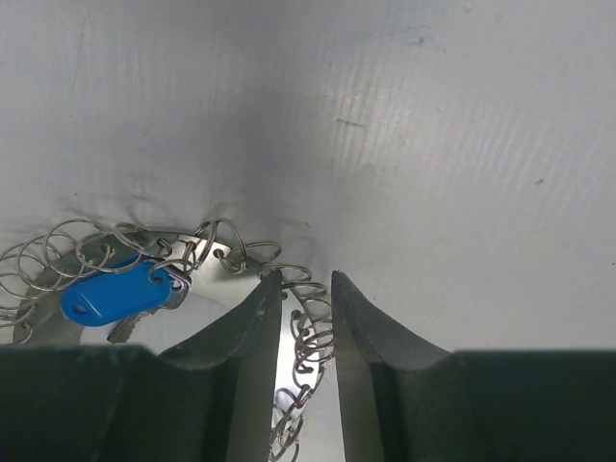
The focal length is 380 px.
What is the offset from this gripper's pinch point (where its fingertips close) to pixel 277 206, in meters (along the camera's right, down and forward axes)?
(-0.011, -0.030, 0.003)

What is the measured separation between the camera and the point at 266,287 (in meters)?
0.125

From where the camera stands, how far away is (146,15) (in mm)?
123

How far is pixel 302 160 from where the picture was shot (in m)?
0.146

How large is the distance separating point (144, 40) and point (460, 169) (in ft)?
0.413

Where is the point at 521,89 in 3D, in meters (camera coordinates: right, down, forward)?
(0.080, -0.055, 0.140)

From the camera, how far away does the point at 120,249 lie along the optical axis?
0.500 feet

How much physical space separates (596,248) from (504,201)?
0.055m

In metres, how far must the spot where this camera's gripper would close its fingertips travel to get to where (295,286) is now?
0.020

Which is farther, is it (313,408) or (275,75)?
(313,408)

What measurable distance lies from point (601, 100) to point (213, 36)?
0.484 feet

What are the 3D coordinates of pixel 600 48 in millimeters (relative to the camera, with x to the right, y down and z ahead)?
(107, -69, 137)

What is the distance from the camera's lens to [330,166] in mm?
147

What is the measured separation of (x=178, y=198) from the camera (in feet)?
0.487

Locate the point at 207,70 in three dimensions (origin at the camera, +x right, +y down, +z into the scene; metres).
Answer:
(-0.036, -0.058, 0.131)

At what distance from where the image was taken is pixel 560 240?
16.8 centimetres

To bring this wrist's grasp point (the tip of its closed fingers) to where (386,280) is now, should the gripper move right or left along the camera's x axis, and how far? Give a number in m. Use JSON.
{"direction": "right", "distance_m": 0.036}

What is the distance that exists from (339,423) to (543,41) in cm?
20.0

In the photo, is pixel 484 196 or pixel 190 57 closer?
pixel 190 57

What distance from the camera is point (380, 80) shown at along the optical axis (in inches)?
5.35

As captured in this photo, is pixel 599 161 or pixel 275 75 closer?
pixel 275 75

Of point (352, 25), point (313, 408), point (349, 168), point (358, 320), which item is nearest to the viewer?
point (358, 320)

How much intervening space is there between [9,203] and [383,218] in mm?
149

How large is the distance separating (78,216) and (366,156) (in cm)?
11.7

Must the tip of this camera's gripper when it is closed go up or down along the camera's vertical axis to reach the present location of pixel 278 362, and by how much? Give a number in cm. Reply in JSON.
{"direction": "down", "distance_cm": 4.5}

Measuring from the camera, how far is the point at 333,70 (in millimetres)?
133

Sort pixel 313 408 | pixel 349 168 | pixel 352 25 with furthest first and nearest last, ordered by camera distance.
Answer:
pixel 313 408 → pixel 349 168 → pixel 352 25
